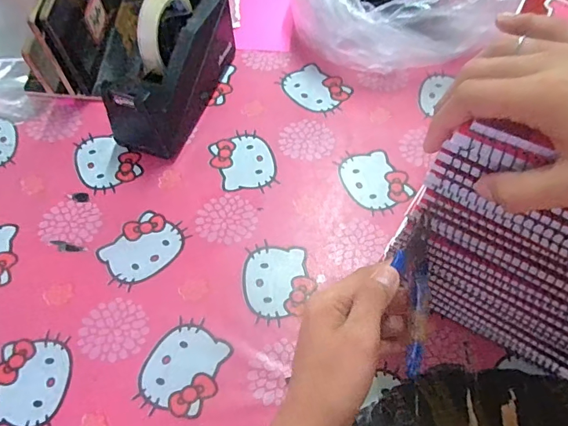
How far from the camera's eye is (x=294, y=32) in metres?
0.64

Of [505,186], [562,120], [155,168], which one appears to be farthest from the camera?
[155,168]

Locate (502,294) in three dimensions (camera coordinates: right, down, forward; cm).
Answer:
(18.0, 6.7, 34.7)

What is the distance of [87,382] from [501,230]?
385 millimetres

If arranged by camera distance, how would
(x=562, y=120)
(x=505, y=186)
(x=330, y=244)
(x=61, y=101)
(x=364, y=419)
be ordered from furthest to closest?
(x=61, y=101) → (x=330, y=244) → (x=364, y=419) → (x=505, y=186) → (x=562, y=120)

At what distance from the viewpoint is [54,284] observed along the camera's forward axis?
17.88 inches

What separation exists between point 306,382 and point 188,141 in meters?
0.37

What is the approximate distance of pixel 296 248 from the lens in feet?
1.55

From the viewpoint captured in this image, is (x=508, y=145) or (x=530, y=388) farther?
(x=530, y=388)

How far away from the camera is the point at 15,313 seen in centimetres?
44.0

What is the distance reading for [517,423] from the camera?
0.38 meters

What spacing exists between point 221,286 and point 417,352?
0.21m

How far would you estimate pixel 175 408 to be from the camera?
39.0 centimetres

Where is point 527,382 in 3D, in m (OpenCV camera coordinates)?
(0.231, 0.160, 0.394)

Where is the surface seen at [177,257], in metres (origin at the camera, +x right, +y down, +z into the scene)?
(-0.116, 0.049, 0.470)

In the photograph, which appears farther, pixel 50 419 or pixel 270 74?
pixel 270 74

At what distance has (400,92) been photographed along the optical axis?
0.58 meters

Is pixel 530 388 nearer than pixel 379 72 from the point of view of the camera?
Yes

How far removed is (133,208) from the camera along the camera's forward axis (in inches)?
19.71

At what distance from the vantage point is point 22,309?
0.44m

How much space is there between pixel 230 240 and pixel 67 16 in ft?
1.07

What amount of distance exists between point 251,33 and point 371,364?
0.53m

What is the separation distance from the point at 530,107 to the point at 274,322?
0.30m
